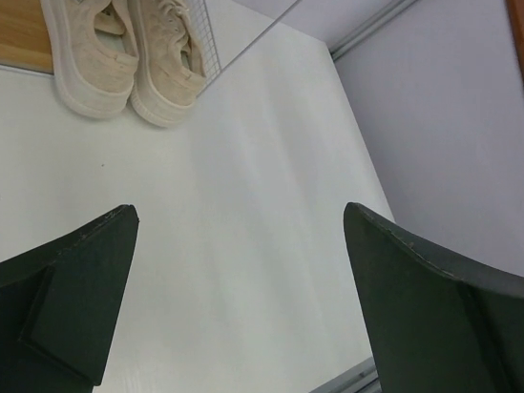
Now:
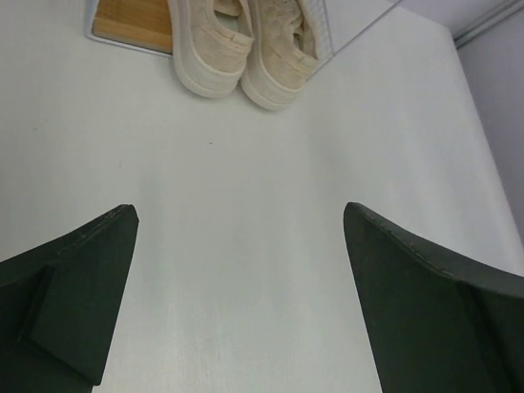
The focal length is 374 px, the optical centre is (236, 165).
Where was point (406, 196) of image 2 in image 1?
[298, 199]
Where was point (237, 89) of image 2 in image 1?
[127, 107]
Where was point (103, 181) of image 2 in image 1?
out of view
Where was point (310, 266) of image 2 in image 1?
[214, 277]
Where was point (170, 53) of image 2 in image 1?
[51, 73]
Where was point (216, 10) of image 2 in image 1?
[97, 29]
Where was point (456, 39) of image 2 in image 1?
[333, 53]
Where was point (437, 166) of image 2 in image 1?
[323, 168]
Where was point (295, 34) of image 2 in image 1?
[183, 52]
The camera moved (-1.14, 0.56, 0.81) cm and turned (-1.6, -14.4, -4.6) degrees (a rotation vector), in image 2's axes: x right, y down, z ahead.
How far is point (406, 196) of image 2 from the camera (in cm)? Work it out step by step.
In image 1: (298, 199)
Lens distortion: small
With the camera's turn undone = (298, 199) rotated by (1.6, 14.4, 4.6) degrees = (398, 200)
Disparity in x = 398 - 406 = -8 px, too small to triangulate
Depth ≈ 58.2 cm
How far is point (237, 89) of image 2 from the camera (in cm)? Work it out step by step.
In image 1: (127, 107)
Lens distortion: small
With the camera's turn undone = (127, 107) rotated by (1.6, 14.4, 4.6) degrees = (229, 94)
Disparity in x = 229 - 237 = -8 px, too small to triangulate
Depth ≈ 49.3 cm
